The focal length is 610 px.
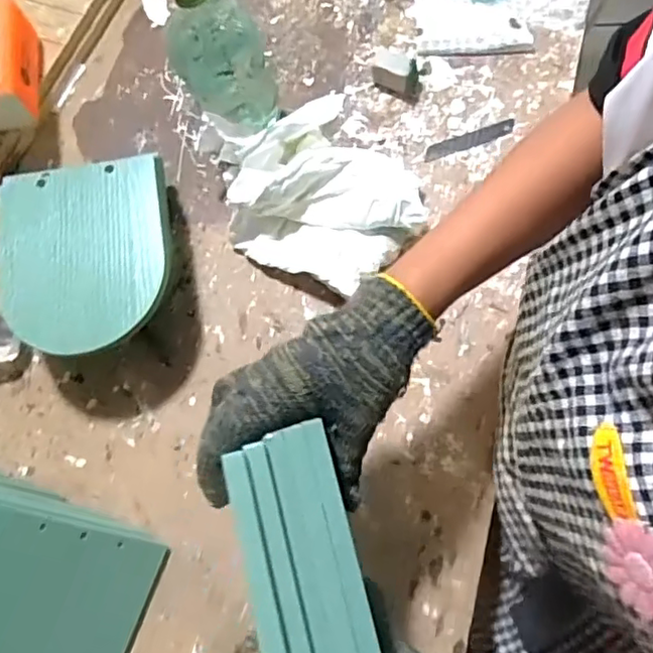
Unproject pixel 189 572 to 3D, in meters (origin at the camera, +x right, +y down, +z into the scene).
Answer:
(-0.115, 0.206, 0.539)

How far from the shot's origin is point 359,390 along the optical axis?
0.369 meters

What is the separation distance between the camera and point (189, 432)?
1.880 ft

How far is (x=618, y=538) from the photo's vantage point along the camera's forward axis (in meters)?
0.264

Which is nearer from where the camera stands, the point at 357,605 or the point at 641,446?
the point at 641,446

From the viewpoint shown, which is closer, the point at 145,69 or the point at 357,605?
the point at 357,605

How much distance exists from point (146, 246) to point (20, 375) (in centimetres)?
18.9

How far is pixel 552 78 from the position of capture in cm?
63.1

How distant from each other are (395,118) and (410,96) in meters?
0.033

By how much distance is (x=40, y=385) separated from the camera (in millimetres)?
600

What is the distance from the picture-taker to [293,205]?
580 mm

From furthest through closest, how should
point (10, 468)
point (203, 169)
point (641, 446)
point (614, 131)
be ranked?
point (203, 169) → point (10, 468) → point (614, 131) → point (641, 446)

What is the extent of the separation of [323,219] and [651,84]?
353 millimetres

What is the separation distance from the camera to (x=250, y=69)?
53.6 cm

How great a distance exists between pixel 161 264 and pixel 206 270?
8.0cm

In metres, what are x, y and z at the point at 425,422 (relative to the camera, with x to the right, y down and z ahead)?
(0.089, 0.084, 0.549)

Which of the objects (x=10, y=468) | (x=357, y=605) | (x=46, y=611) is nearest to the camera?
(x=357, y=605)

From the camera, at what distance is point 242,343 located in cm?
59.1

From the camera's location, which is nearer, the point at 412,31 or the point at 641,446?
the point at 641,446

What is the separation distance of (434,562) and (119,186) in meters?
0.430

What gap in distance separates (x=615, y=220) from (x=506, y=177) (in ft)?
0.428

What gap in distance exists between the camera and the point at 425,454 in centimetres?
53.9

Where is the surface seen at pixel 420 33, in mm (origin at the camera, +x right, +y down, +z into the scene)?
(107, -334, 664)
